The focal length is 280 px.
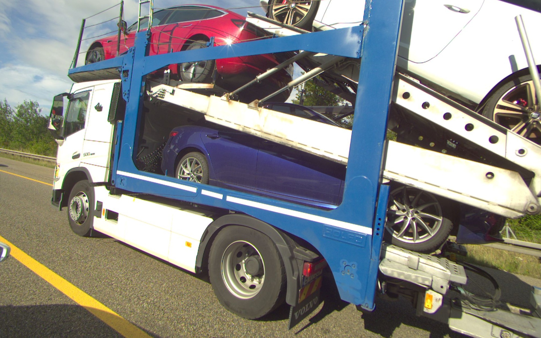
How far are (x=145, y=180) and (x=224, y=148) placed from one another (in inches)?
56.5

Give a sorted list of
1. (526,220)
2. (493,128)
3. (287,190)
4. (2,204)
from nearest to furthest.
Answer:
(526,220) < (493,128) < (287,190) < (2,204)

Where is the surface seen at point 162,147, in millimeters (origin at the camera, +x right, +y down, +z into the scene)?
(-2026, -518, 5149)

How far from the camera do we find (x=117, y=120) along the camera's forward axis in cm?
439

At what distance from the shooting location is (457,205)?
7.38 ft

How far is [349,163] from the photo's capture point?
8.30 ft

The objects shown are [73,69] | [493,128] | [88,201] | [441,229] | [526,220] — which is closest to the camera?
[526,220]

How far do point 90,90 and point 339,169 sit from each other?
4.82 meters

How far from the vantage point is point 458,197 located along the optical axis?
6.87 feet

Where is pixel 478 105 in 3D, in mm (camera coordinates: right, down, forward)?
(1791, -592, 2403)

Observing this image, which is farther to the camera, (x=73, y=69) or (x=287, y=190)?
(x=73, y=69)

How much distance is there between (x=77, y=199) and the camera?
5083mm

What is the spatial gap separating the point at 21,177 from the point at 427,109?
16.4 m

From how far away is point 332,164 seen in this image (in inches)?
113

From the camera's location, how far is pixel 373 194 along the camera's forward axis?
7.54 feet

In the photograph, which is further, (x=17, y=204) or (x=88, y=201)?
(x=17, y=204)

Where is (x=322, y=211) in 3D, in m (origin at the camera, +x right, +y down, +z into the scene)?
(0.52, 0.34, 2.85)

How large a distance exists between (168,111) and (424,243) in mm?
4713

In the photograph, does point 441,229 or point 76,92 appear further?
point 76,92

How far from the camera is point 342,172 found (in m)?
2.81

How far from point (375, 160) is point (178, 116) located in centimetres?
421

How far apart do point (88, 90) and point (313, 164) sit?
4.63m

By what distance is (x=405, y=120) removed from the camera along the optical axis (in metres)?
2.20
